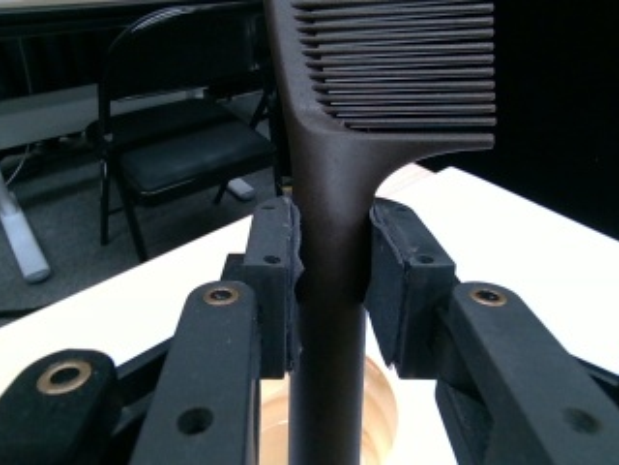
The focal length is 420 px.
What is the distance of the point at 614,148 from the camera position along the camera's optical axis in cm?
86.0

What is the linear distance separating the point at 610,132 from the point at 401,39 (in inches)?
38.42

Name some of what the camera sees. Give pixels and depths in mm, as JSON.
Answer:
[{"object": "dark brown plastic comb", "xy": [347, 165], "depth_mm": 96}]

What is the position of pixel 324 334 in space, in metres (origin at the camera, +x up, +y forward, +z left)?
(-0.025, 0.102, -0.003)

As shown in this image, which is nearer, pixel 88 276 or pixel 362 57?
pixel 362 57

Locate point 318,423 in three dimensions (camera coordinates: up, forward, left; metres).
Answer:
(-0.048, 0.106, -0.002)

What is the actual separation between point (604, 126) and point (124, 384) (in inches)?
41.19

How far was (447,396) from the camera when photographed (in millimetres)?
76

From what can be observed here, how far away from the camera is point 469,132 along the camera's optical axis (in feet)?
0.32

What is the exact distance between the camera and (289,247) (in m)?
0.09

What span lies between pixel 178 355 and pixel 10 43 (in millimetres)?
1796

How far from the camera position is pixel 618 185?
0.87 metres

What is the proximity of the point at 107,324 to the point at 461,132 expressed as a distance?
0.35 meters

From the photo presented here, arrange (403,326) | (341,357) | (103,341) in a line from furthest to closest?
(103,341)
(341,357)
(403,326)

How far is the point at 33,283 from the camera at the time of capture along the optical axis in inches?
47.90

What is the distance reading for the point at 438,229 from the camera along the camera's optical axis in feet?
1.53

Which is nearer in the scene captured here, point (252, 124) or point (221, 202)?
point (252, 124)

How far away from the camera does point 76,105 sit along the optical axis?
54.41 inches
